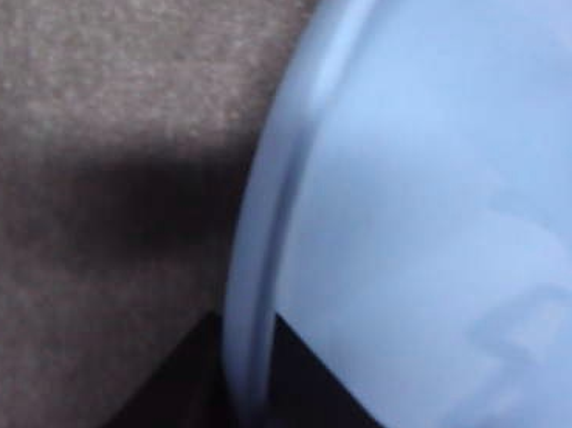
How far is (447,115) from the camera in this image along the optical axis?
154 millimetres

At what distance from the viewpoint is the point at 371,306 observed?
0.497 feet

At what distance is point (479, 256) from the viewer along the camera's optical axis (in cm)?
16.9

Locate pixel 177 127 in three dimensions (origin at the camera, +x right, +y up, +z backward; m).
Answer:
(-0.021, 0.017, -0.136)

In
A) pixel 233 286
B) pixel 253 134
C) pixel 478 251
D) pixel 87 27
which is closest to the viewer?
pixel 233 286

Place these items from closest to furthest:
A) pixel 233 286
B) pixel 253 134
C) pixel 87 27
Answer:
pixel 233 286 → pixel 87 27 → pixel 253 134

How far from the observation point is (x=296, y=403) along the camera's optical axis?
9.0 cm

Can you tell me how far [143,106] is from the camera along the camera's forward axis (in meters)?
0.132

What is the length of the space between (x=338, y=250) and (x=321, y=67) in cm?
5.1

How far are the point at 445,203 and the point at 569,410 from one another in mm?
75

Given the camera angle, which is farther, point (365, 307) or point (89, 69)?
point (365, 307)

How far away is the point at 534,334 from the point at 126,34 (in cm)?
12.6

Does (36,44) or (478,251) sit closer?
(36,44)

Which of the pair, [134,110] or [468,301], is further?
[468,301]

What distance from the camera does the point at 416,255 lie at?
15.7 cm

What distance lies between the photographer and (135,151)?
0.133 meters

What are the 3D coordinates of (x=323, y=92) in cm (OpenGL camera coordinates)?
(0.5, 1.8, -10.0)

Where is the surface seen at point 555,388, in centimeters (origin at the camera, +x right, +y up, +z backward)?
(7.0, -4.5, -19.2)

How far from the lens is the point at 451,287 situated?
0.544 feet

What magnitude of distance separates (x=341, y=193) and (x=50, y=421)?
2.80 inches

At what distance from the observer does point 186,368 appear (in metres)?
0.100

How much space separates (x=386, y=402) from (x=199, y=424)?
7.9 cm

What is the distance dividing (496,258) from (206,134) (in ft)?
0.258
